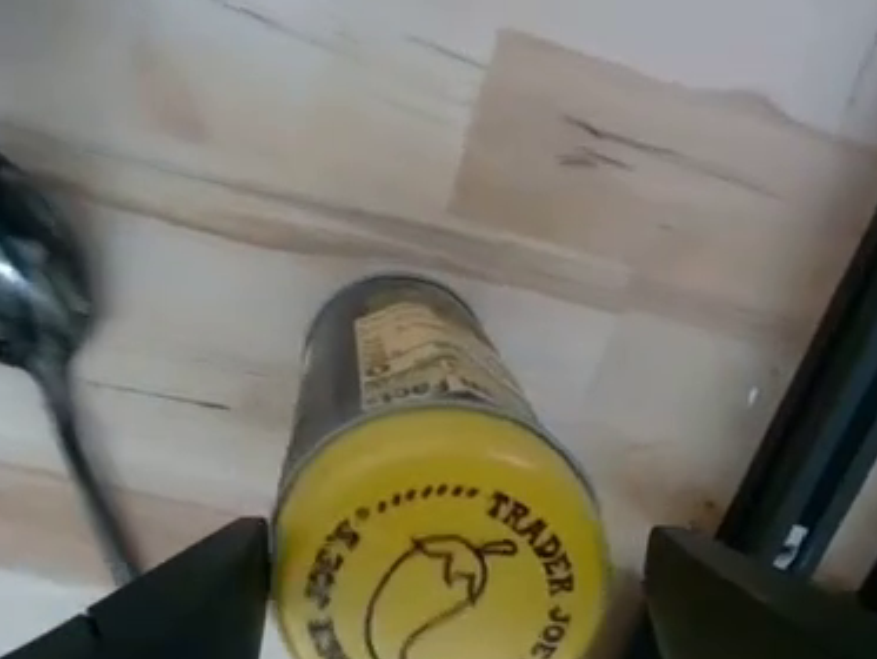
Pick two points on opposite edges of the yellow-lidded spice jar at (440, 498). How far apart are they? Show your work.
True span ≈ 4.4 cm
Endpoints: (279, 494), (596, 503)
Apparent span = √((596 − 279)² + (503 − 494)²) = 317 px
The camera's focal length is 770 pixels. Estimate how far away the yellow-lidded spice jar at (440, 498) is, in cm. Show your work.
Depth = focal length × true span / apparent span = 770 × 4.4 / 317 = 10.7 cm
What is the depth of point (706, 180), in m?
0.192
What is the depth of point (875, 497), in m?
0.229
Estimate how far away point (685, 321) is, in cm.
20.6
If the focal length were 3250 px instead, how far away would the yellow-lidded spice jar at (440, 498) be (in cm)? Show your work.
Depth = focal length × true span / apparent span = 3250 × 4.4 / 317 = 45.1 cm
